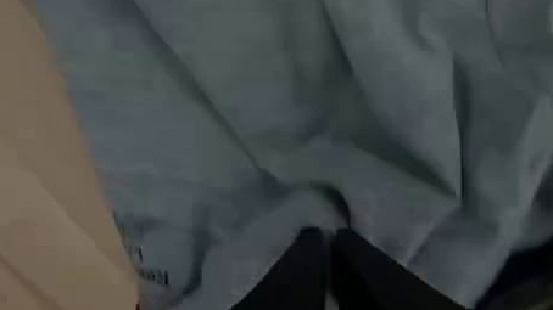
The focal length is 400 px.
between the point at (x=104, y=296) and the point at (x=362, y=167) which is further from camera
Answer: It's the point at (x=104, y=296).
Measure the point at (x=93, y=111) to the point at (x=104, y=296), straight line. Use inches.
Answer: Somewhere around 3.8 inches.
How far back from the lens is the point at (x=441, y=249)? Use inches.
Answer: 7.1 inches.
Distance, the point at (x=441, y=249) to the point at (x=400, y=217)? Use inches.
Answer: I'd say 1.2 inches.
